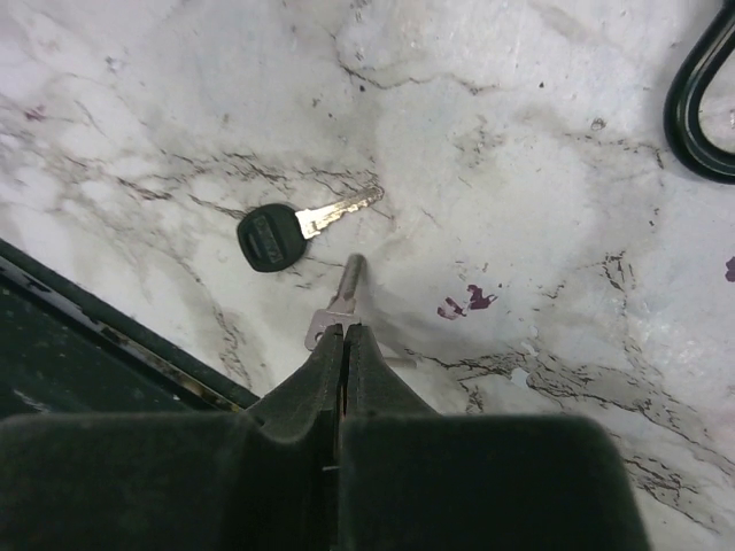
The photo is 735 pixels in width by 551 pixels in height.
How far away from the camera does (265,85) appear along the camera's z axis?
0.169 meters

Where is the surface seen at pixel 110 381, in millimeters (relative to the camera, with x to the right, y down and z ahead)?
(-145, 57, 248)

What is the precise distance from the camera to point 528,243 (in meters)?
0.153

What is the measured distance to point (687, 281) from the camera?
0.140m

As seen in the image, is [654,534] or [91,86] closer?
[654,534]

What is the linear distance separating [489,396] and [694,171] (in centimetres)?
10.0

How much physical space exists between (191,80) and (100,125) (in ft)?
0.180

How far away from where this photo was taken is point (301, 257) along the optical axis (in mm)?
184

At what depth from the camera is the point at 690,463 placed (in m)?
0.155

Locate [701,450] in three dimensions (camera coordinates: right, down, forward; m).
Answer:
(0.113, 0.059, 0.152)

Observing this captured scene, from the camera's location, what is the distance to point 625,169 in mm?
137

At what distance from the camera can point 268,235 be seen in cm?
18.0

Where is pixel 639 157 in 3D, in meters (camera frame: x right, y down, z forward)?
(0.081, -0.037, 0.135)

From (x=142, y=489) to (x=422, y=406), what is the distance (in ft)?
0.192

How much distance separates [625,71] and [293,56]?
10.9cm

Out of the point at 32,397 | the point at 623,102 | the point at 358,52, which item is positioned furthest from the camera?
the point at 32,397

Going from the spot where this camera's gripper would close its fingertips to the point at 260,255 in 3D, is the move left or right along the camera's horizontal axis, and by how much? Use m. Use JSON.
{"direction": "left", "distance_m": 0.039}

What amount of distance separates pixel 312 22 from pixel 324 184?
56mm

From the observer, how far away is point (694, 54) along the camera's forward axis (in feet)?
0.377

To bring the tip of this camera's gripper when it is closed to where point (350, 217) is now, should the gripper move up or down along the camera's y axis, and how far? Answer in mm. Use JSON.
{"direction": "up", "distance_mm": 43}

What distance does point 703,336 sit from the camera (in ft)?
0.468

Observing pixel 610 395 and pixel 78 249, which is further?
pixel 78 249

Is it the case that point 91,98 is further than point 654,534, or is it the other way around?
point 91,98

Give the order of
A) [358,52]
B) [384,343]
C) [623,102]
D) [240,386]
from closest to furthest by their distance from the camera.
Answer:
[623,102] < [358,52] < [384,343] < [240,386]

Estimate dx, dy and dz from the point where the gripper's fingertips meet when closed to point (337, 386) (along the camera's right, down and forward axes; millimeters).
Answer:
(-1, 3, -55)

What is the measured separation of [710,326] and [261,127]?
0.561ft

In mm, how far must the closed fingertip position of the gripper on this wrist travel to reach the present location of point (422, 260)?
41
